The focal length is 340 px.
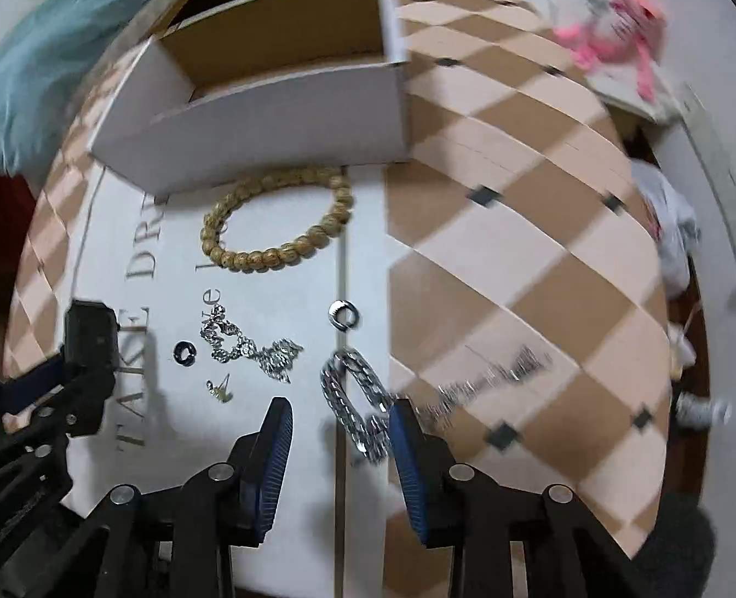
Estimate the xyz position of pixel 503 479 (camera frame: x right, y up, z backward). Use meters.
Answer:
(0.066, -0.083, -0.133)

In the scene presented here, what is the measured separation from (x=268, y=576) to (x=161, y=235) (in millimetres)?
221

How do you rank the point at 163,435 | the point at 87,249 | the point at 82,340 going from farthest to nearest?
the point at 87,249
the point at 163,435
the point at 82,340

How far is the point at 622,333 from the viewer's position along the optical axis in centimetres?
13.9

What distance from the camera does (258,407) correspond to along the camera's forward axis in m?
0.16

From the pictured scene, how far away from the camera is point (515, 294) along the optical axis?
0.502ft

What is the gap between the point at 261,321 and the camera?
167mm

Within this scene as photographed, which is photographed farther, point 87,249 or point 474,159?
point 87,249

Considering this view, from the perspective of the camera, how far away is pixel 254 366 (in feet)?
0.53

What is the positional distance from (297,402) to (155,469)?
0.11 meters

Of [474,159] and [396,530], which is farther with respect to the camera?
[474,159]

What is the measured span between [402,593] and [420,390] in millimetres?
110

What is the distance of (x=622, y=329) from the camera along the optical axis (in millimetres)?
140

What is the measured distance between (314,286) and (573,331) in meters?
0.13

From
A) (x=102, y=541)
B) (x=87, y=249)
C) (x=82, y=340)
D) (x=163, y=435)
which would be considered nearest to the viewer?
(x=102, y=541)

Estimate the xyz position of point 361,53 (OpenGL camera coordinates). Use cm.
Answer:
(-0.1, 18.7, -20.6)

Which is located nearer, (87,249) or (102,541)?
(102,541)

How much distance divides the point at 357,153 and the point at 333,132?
0.02 metres

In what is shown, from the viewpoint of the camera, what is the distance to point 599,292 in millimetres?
146

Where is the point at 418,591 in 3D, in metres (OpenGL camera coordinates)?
(0.030, -0.146, -0.122)

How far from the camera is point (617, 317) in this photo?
0.14 meters

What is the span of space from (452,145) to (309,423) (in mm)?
169

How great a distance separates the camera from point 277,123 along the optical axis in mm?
144
